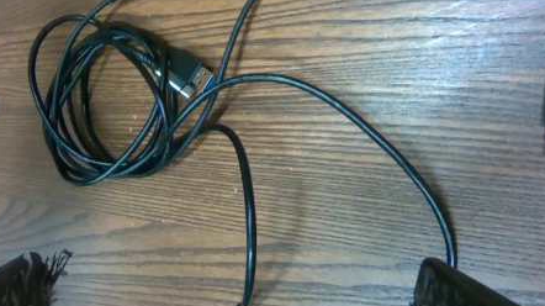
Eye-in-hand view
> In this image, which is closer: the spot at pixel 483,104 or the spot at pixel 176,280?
the spot at pixel 483,104
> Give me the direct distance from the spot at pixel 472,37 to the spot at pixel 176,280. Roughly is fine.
roughly 10 inches
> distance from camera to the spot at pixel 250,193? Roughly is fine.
roughly 9 inches
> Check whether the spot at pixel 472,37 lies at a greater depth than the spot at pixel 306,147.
no
